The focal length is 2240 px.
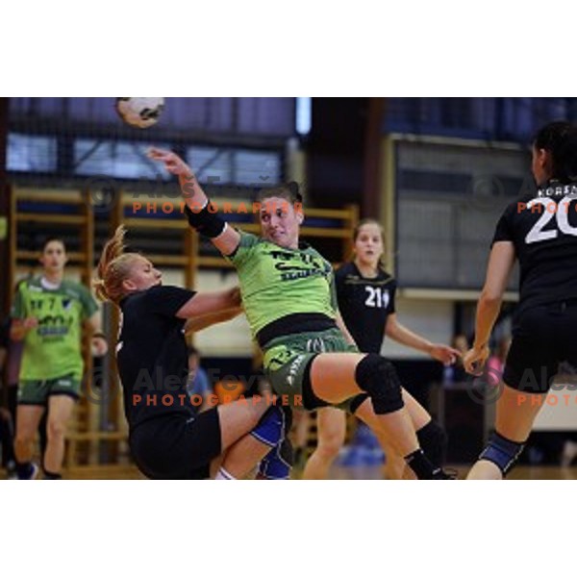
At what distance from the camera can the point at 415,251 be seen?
22.5m

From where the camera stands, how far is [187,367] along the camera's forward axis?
29.7ft

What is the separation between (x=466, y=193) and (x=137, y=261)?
12752 millimetres

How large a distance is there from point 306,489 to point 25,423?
5.24 meters

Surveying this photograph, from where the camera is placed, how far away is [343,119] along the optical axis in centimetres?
2090

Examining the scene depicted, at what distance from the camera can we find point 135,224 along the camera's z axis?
62.1 feet

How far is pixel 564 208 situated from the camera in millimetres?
8696

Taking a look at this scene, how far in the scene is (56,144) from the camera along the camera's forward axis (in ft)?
70.1

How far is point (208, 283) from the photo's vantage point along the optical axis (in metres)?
22.1

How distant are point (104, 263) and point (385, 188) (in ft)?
41.9

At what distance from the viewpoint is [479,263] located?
72.1 feet

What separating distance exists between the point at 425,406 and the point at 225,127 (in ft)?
11.6

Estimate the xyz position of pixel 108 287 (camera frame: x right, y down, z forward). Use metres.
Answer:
(-0.75, -0.01, 9.30)

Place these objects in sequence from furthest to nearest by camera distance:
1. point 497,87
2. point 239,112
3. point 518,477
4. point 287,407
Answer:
point 239,112 → point 518,477 → point 497,87 → point 287,407

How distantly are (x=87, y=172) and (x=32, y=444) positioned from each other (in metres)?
7.31

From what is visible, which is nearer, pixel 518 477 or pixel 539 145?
pixel 539 145

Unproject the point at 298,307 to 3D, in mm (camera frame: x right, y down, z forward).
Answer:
(43, 79, 9411)

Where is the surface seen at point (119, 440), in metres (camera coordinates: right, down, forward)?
(-1.49, 1.35, 19.73)

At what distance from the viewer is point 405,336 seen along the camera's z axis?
11.6 meters

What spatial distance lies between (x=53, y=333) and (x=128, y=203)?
4683mm

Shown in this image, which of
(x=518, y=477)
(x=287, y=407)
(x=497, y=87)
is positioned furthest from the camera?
(x=518, y=477)

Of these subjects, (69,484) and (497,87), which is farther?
(497,87)
